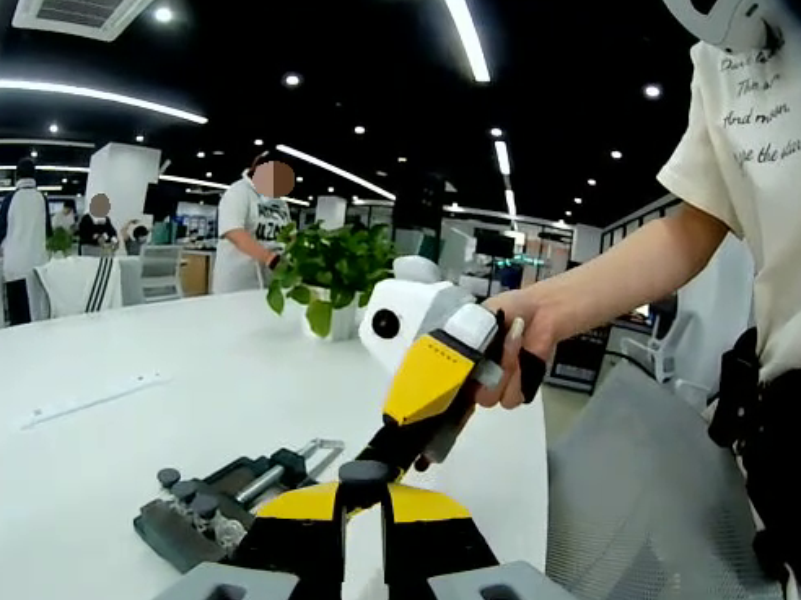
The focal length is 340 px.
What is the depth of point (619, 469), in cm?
24.6
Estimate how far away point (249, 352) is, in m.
0.723
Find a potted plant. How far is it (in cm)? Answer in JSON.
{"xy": [328, 270], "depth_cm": 76.7}
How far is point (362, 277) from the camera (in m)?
0.777
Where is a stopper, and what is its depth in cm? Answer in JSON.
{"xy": [362, 473], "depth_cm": 11.7}
